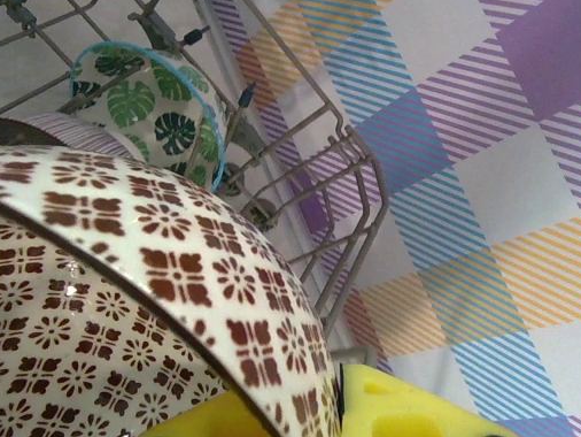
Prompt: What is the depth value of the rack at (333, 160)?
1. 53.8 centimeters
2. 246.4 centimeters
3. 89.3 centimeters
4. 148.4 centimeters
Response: 1.

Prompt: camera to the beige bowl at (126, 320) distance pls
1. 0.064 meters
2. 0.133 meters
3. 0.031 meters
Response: 2.

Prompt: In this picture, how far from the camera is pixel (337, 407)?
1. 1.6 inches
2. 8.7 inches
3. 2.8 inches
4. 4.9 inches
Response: 3.

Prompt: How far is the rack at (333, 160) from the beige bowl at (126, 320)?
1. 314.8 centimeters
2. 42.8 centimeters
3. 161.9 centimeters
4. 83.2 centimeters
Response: 2.

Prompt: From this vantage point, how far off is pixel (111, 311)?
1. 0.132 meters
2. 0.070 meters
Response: 1.

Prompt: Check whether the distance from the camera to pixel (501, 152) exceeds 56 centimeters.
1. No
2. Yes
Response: 1.

